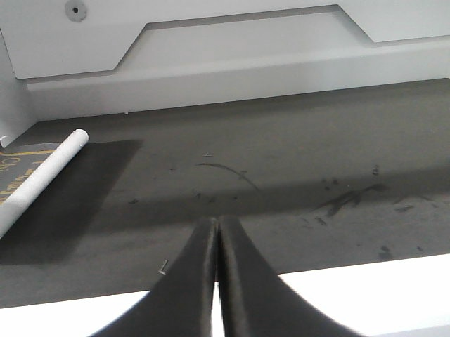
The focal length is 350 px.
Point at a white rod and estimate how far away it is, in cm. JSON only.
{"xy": [29, 191], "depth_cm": 54.9}
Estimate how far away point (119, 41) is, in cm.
92.1
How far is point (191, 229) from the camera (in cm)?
46.4
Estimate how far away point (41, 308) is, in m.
0.341
